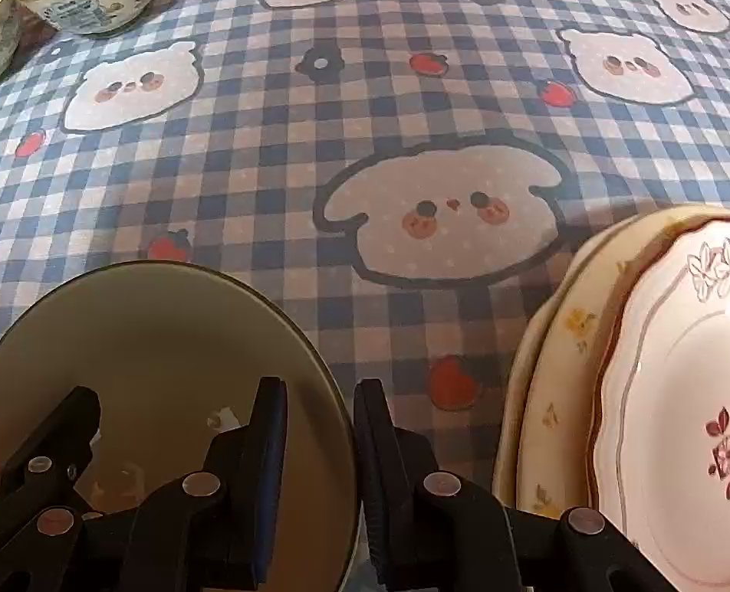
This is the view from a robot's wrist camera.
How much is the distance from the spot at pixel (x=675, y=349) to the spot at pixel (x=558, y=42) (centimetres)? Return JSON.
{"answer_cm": 22.0}
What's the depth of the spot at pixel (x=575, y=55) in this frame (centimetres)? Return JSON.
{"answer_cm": 26.2}
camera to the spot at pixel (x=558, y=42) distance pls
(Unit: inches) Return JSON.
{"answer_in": 10.5}
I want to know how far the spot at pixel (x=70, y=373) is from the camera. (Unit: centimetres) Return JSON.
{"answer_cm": 13.3}
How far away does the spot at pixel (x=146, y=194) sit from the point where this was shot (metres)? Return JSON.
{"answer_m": 0.224}
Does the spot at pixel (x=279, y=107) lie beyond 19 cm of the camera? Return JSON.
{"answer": true}
